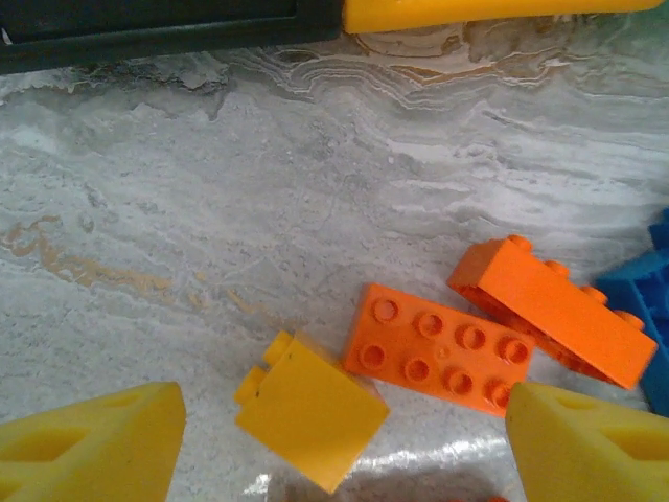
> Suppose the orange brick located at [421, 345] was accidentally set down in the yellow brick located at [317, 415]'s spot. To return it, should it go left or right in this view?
Right.
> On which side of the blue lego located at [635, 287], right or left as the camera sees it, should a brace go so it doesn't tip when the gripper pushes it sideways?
Right.
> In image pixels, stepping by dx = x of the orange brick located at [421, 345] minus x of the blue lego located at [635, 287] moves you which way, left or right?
Left.
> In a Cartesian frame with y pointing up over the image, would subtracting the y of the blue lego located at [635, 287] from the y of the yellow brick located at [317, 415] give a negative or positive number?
Negative.
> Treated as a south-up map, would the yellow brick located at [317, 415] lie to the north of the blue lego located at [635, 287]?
Yes.
